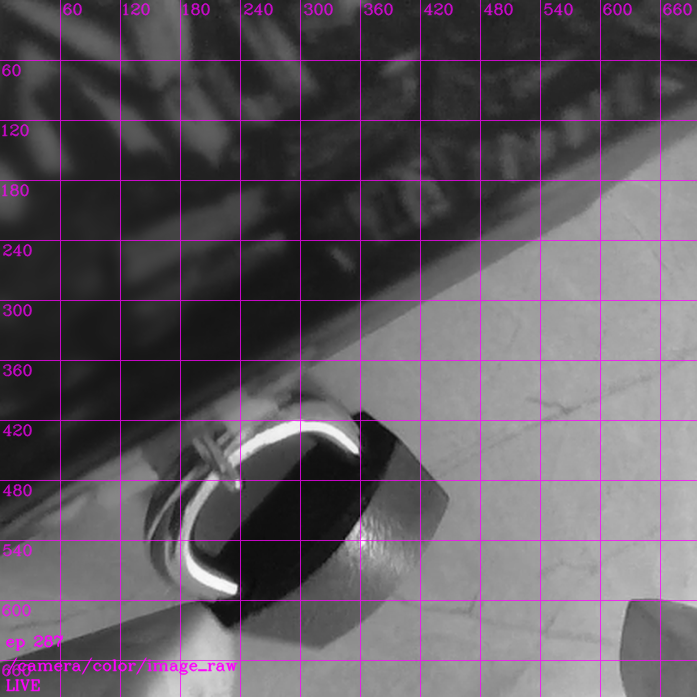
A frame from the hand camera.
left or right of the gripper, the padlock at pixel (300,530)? left
